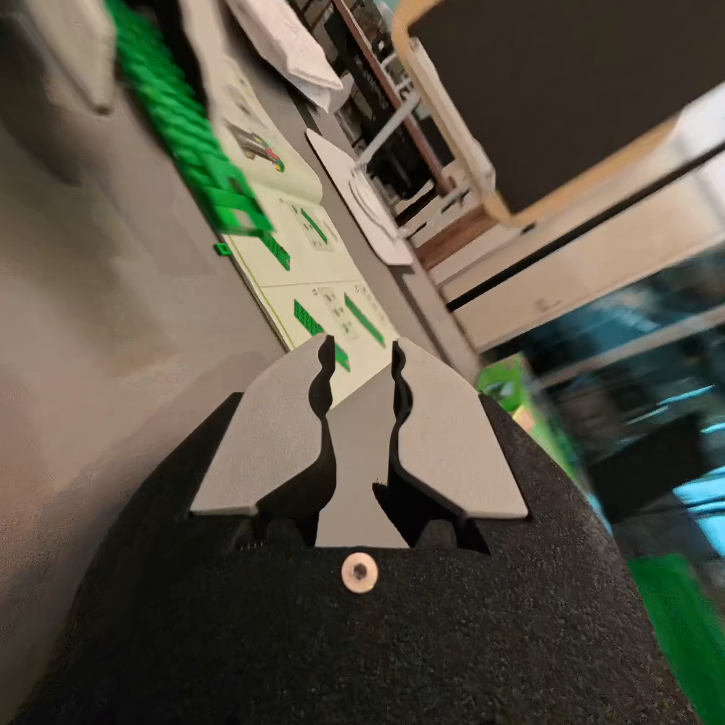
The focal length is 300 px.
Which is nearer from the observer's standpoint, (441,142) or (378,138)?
(378,138)

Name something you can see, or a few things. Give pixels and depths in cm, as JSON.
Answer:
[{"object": "smooth grey worktop", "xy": [98, 353], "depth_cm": 12.2}, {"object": "plate", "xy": [177, 118], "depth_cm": 11.8}]

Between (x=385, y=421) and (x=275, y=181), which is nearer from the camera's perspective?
(x=385, y=421)

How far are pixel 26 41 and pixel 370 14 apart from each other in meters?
5.229

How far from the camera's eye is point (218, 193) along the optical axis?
0.119 meters

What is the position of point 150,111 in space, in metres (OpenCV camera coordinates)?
(-0.077, -0.092, 0.111)

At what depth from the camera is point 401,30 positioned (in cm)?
40.1

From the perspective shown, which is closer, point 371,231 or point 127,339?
point 127,339

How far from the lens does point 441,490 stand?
0.066 m

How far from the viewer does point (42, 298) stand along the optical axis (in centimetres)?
11.6

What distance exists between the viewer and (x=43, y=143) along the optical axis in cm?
14.2

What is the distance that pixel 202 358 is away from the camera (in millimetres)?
156

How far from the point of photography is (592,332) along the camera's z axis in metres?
3.377

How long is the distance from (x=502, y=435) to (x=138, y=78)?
0.172 meters

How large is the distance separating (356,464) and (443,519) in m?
0.148

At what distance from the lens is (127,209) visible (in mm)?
160

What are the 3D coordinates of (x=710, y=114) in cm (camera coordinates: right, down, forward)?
(288.1, -205.0, 251.6)

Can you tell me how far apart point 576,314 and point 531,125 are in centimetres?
372.6
